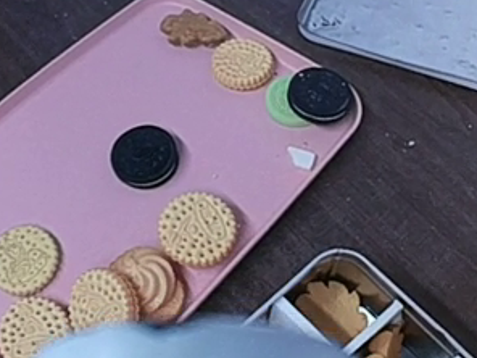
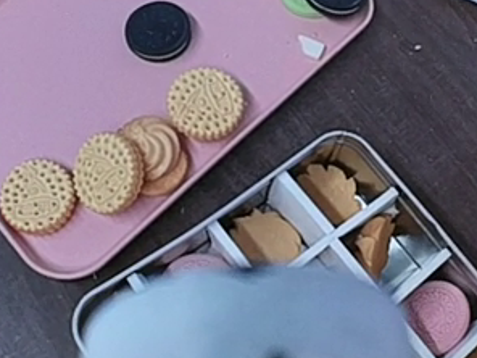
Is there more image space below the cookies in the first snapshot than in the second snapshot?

no

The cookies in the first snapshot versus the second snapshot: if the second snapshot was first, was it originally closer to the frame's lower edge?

no

